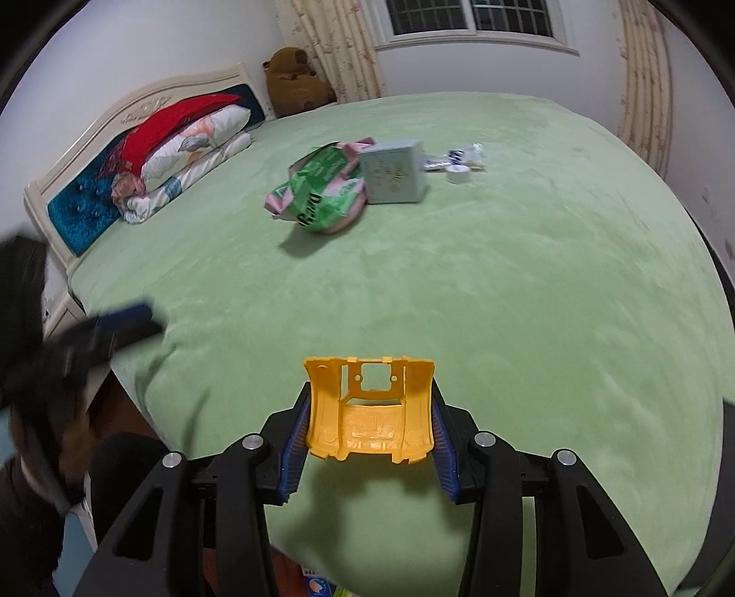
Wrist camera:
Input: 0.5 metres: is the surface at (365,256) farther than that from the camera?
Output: No
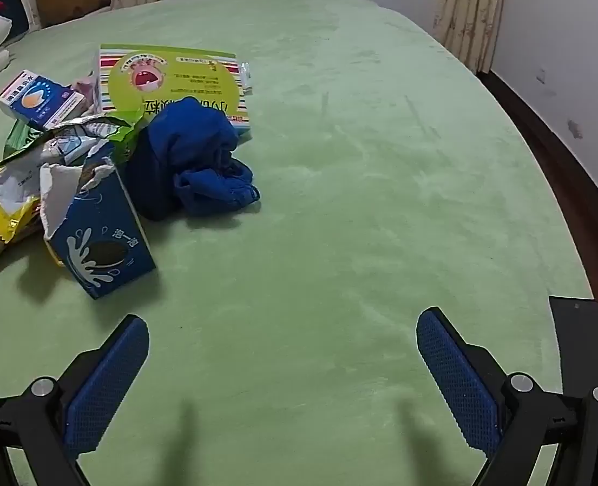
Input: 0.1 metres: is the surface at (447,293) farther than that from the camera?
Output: Yes
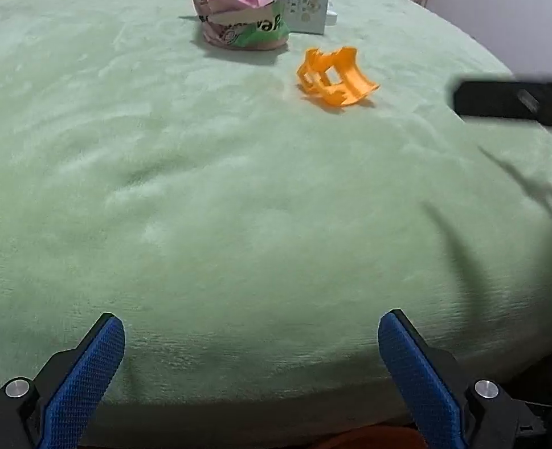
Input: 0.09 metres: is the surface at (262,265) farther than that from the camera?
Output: Yes
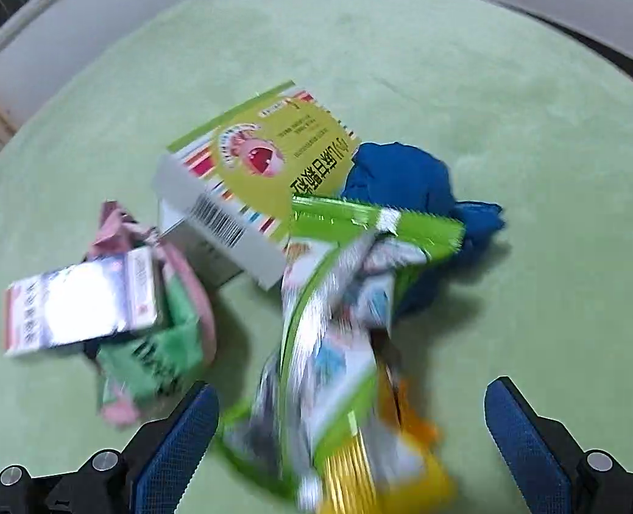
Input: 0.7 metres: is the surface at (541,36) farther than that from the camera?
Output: No
